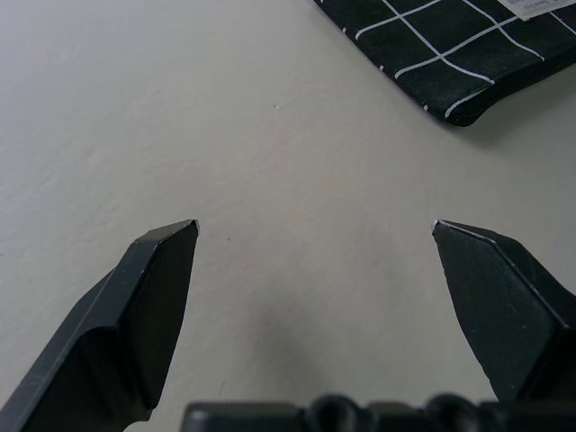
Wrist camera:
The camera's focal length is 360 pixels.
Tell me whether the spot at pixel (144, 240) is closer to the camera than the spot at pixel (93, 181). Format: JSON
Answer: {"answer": true}
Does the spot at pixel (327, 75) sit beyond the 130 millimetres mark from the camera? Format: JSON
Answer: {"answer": true}
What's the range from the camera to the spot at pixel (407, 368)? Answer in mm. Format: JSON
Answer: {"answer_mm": 123}
